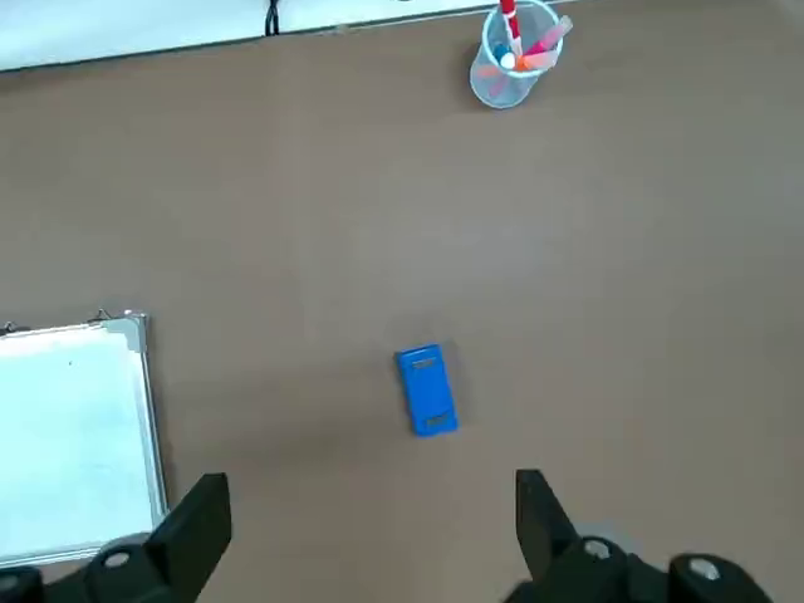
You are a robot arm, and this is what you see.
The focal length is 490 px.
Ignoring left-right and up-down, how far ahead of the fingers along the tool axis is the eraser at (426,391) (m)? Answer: 0.434 metres
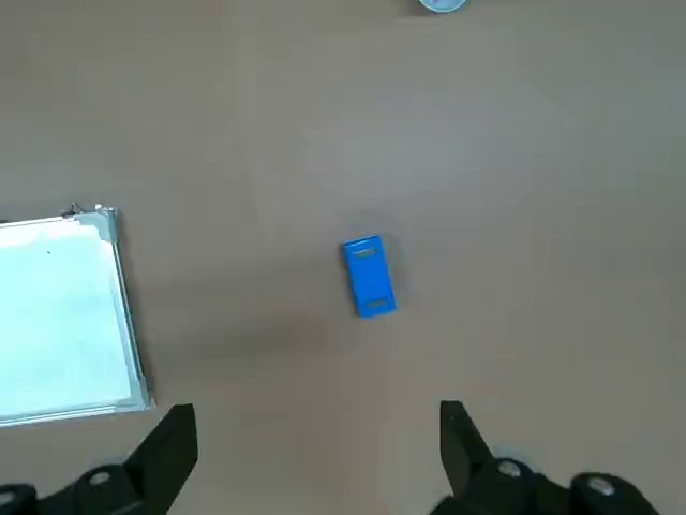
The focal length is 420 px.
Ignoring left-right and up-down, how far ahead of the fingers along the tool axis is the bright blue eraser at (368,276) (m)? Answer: 0.419 metres
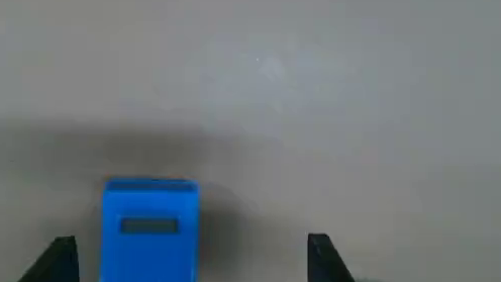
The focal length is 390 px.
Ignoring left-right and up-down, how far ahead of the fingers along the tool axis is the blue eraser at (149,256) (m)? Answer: 0.050 metres
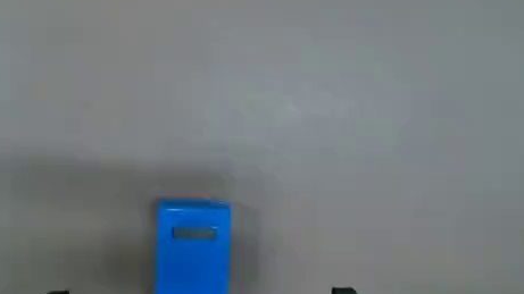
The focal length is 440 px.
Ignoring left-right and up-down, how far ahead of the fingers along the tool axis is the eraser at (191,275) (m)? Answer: 0.151 metres
